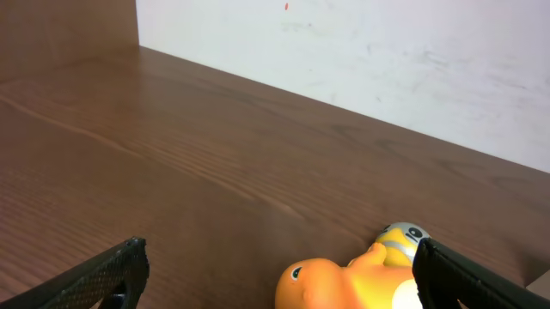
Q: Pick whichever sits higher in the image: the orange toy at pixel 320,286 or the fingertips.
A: the fingertips
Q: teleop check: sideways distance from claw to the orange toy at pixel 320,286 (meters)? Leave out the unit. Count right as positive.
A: 0.031
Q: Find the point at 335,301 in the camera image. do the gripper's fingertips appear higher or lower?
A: higher
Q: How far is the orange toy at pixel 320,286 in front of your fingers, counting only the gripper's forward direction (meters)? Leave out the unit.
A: 0.065
